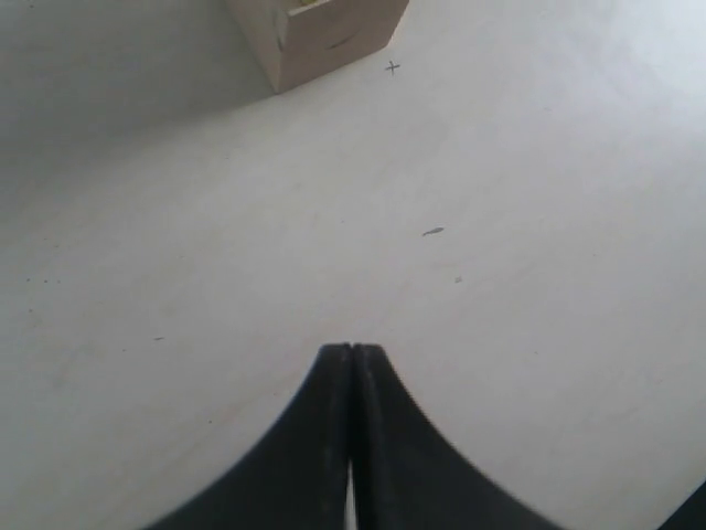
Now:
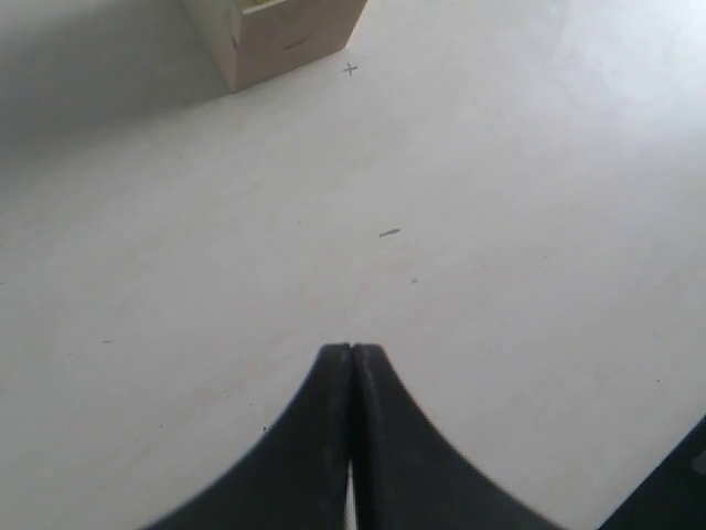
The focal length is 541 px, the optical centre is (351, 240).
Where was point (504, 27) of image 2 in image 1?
[549, 21]
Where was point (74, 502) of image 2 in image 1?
[126, 494]
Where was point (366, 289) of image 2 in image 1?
[409, 288]
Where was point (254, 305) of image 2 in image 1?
[298, 303]
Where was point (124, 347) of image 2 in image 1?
[173, 343]
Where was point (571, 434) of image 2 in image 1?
[621, 438]
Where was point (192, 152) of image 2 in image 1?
[237, 153]
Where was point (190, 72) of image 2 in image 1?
[235, 74]
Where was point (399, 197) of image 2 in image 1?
[442, 195]
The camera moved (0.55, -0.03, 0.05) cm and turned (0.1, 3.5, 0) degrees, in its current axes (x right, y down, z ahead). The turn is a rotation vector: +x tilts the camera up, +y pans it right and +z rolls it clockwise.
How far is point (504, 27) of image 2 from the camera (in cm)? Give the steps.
Same point in image 1: (549, 21)
Lens distortion: small
With the camera's turn undone = (549, 21) rotated by (-0.1, -3.5, 0) degrees = (512, 26)
Parallax in x = 512 − 504 = 8 px, too small to triangulate
Estimated depth ≈ 37.8 cm
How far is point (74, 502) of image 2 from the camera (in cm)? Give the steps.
Same point in image 1: (126, 494)
Lens distortion: small
With the camera's turn undone = (126, 494) rotated by (-0.1, -3.5, 0) degrees = (86, 502)
Parallax in x = 86 − 74 = 12 px
Pixels from centre = 86 − 351 = -265 px
Depth = (focal length × move right − pixels from centre × move ahead) / parallax = (541 × 0.55 − (-265) × 0.05) / 12 = (297.55 − (-13.25)) / 12 = 310.8 / 12 = 25.9 cm
